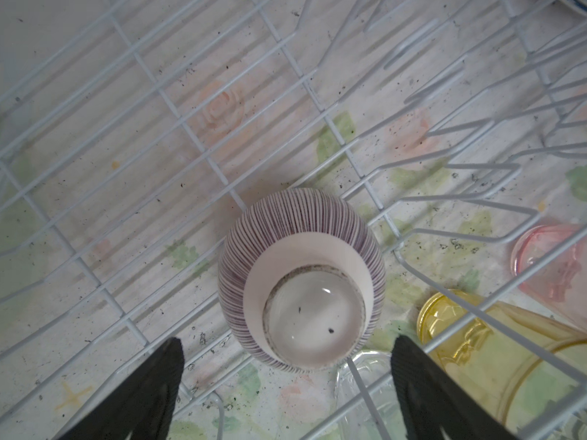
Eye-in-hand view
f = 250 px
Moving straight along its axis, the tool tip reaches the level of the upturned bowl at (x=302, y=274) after 0.028 m.
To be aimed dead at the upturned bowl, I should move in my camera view up.
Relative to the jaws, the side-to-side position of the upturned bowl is 0.007 m to the right.
